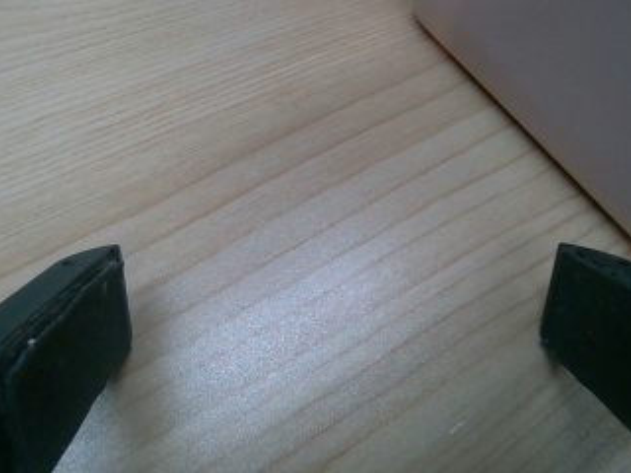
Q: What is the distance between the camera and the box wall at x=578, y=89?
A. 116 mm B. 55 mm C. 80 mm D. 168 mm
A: A.
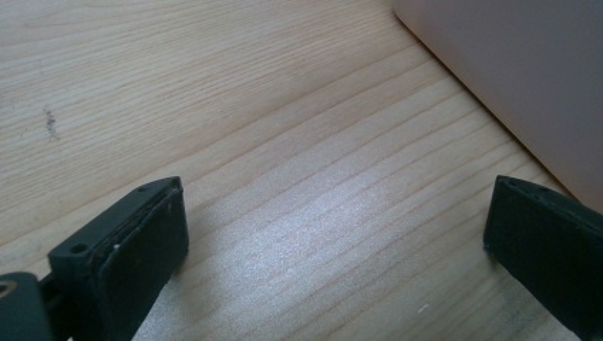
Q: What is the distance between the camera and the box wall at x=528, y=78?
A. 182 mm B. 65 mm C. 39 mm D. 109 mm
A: D.
